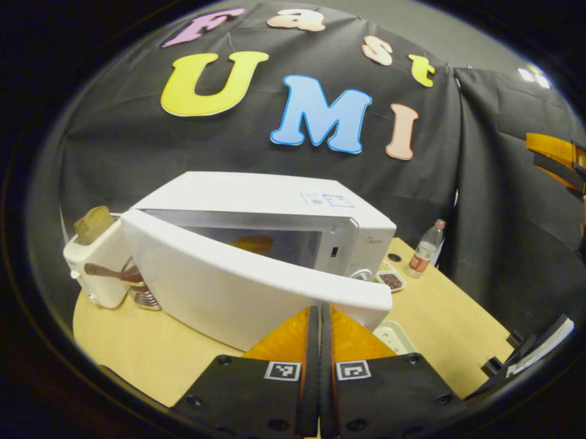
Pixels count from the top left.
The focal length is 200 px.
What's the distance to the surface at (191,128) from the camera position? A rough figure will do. 495 mm
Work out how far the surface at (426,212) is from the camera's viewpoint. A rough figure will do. 874 mm
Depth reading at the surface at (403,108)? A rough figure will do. 641 mm
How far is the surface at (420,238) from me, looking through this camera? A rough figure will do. 941 mm
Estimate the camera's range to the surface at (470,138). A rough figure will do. 618 mm
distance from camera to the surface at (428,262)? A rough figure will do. 495 mm
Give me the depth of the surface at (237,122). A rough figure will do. 537 mm
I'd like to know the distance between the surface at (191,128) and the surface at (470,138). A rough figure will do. 1266 mm
